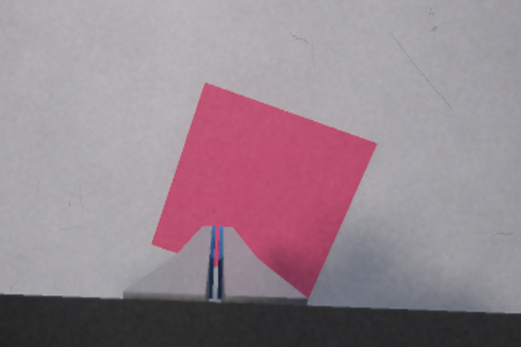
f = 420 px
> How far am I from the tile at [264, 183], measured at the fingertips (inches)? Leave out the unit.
3.9
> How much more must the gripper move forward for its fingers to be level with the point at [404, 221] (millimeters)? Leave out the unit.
95
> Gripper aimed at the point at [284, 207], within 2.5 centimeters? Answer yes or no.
No
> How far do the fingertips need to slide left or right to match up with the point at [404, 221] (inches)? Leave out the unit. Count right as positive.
+3.7
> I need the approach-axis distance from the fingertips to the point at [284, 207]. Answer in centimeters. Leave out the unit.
9.4
